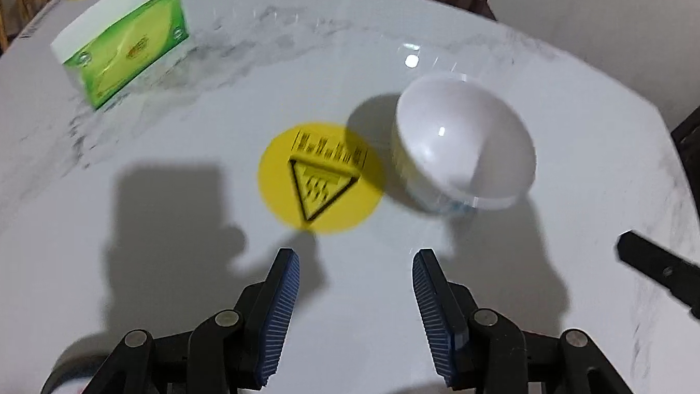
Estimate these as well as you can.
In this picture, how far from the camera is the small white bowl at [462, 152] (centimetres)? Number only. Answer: 28.5
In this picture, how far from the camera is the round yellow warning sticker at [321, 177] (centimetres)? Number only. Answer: 24.6
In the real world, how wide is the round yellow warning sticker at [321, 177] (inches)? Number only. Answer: 3.9
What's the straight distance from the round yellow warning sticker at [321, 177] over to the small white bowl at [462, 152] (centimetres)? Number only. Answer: 13.3
